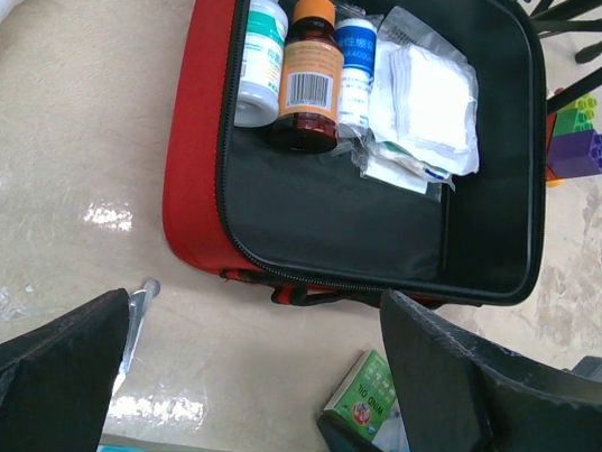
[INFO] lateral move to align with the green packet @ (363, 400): 6.8 cm to the right.
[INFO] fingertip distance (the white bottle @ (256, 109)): 14.5 cm.
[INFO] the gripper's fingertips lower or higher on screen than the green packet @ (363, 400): Higher.
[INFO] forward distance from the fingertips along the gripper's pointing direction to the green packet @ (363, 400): 2.8 cm.
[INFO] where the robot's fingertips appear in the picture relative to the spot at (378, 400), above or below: Above.
